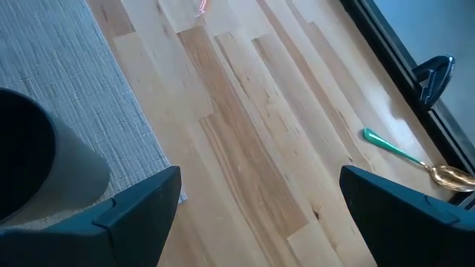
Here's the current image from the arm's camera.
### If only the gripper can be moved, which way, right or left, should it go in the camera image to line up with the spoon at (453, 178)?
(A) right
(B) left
(A)

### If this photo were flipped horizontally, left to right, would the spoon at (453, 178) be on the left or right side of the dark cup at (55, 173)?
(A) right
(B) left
(B)

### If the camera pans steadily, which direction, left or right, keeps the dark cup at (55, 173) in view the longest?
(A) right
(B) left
(B)

